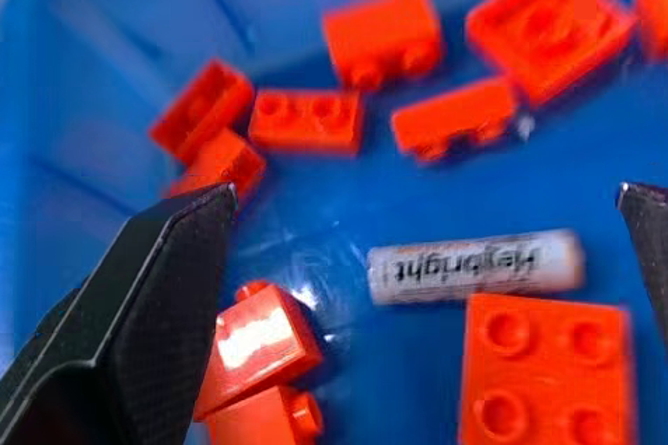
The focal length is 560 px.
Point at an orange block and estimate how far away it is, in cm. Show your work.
Position in the image: (548, 371)
Endpoints: (464, 377), (632, 394)
Size in the image = √((632 − 464)² + (394 − 377)²) = 169 px
Physical size ≈ 3.3 cm
Distance = focal length × physical size / size in the image = 560 × 3.3 / 169 = 10.9 cm
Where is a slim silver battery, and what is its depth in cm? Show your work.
Position in the image: (541, 262)
Endpoints: (369, 279), (582, 258)
Size in the image = √((582 − 369)² + (279 − 258)²) = 214 px
Physical size ≈ 5.1 cm
Distance = focal length × physical size / size in the image = 560 × 5.1 / 214 = 13.3 cm
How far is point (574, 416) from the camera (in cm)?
10.8
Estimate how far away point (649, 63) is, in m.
0.153
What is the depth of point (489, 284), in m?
0.131
